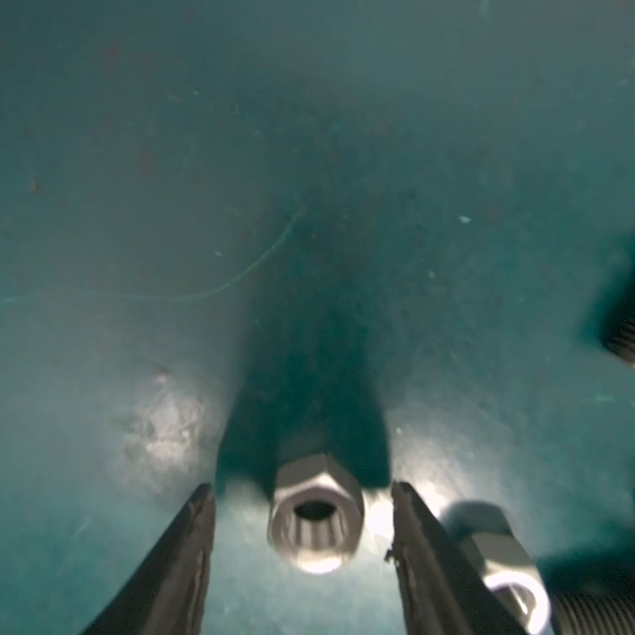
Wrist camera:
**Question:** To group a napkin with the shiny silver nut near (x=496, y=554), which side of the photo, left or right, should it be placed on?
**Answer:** right

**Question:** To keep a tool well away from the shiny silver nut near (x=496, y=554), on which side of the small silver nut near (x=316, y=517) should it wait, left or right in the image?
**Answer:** left

